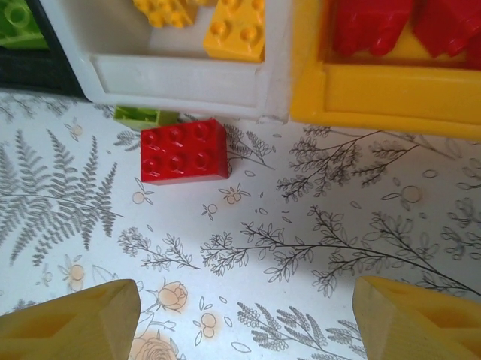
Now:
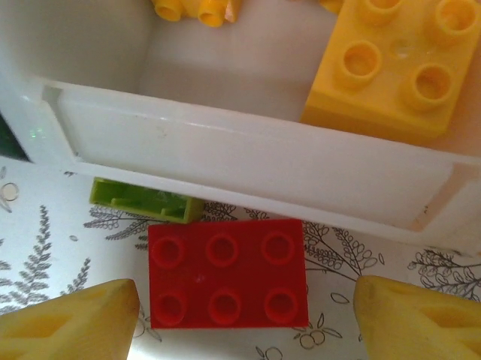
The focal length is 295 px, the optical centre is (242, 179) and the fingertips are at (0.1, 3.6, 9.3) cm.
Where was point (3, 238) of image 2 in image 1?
[74, 156]
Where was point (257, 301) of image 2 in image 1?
[190, 161]
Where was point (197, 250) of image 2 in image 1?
[162, 138]
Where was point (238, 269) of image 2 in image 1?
[181, 145]
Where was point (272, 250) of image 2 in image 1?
[198, 134]
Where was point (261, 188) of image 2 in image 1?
[185, 95]
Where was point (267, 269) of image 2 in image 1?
[195, 144]
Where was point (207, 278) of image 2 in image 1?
[166, 151]
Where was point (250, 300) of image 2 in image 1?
[187, 161]
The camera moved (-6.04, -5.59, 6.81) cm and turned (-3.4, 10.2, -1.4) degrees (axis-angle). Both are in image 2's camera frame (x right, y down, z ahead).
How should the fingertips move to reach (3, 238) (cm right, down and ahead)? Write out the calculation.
Same point in image 1: (74, 156)
Lens distortion: small
Without the rotation = (74, 156) rotated by (3.4, -10.2, 1.4) degrees = (-5, 129)
Shift in y = 129 − 238 = -109 px
Pixels from centre = 129 − 179 = -50 px
Depth = (focal length × move down − pixels from centre × move ahead) ÷ shift = (295 × (-5.59) − (-50) × 6.81) ÷ (-109) = (-1649.05 − (-340.5)) ÷ (-109) = -1308.55 ÷ (-109) = 12.0 cm
Right of the camera ≈ -9.9 cm
Down from the camera ≈ 2.4 cm
From the fingertips = (right, down, depth) − fingertips = (-9.9, 2.4, 12.0) − (0.1, 3.6, 9.3) = (-10.0, -1.2, 2.7) cm
Would the fingertips close on that exact spot? no
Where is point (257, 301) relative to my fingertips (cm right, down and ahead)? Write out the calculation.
Same point in image 1: (190, 161)
Lens distortion: small
Without the rotation = (190, 161) rotated by (3.4, -10.2, 1.4) degrees = (134, 140)
Shift in y = 140 − 301 = -161 px
Pixels from centre = 140 − 179 = -39 px
Depth = (focal length × move down − pixels from centre × move ahead) ÷ shift = (295 × (-5.59) − (-39) × 6.81) ÷ (-161) = (-1649.05 − (-265.59)) ÷ (-161) = -1383.46 ÷ (-161) = 8.6 cm
Right of the camera = (x − centre x) × depth ÷ focal length = (257 − 242) × 8.6 ÷ 295 = 0.4 cm
Down from the camera = (y − centre y) × depth ÷ focal length = (301 − 179) × 8.6 ÷ 295 = 3.6 cm
From the fingertips = (right, down, depth) − fingertips = (0.4, 3.6, 8.6) − (0.1, 3.6, 9.3) = (0.3, 0.0, -0.7) cm
Would the fingertips close on that exact spot? yes
